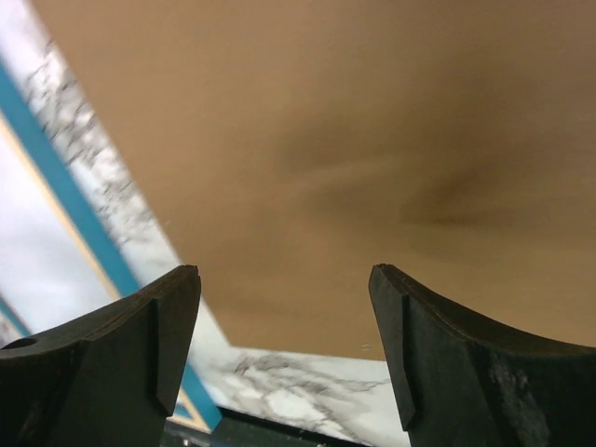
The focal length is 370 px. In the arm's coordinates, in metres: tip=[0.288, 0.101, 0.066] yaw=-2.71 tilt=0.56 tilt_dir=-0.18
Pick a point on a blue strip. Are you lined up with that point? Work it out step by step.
Blue strip: at (35, 143)
Spot straight below the gripper: (331, 219)
Error right in the picture ≈ -0.226 m
Error up in the picture ≈ 0.011 m
Picture right, in the arm's axes = (cos(yaw), sin(yaw)) = (cos(-2.71), sin(-2.71)) = (-0.908, -0.418)
Picture up, in the arm's axes = (-sin(yaw), cos(yaw)) = (0.418, -0.908)
Move = error right × picture right + error up × picture up = -0.226 × (-0.908, -0.418) + 0.011 × (0.418, -0.908) = (0.210, 0.084) m
Goal = tip + move = (0.288, 0.101) + (0.210, 0.084) = (0.498, 0.185) m
Length of the move = √(0.210² + 0.084²) = 0.226 m
Lined up (within 0.02 m)? 0.226 ≥ 0.02, so no
